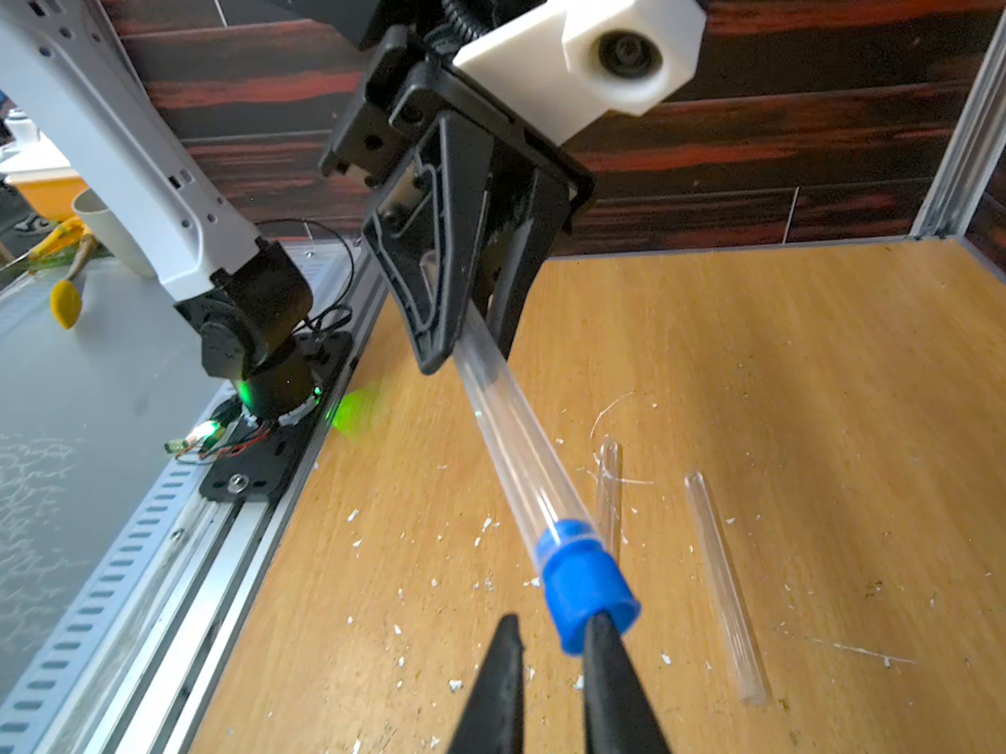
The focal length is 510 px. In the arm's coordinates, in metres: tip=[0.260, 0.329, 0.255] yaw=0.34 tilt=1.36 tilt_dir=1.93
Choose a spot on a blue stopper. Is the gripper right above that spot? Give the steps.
Blue stopper: pixel (580, 581)
Where the gripper would land: (543, 638)
Offset right in the picture: about 0.007 m
Offset up in the picture: about 0.006 m
Picture right, in the arm's axes = (cos(yaw), sin(yaw)) = (cos(0.34), sin(0.34)) = (0.943, 0.333)
Picture up, in the arm's axes = (-sin(yaw), cos(yaw)) = (-0.333, 0.943)
Move = offset right * picture right + offset up * picture up = 0.007 * (0.943, 0.333) + 0.006 * (-0.333, 0.943) = (0.005, 0.008) m
Target = tip + move = (0.260, 0.329) + (0.005, 0.008) = (0.265, 0.337) m
Length of the move = sqrt(0.005^2 + 0.008^2) = 0.009 m
Lined up (within 0.02 m)? 0.009 < 0.02, so yes
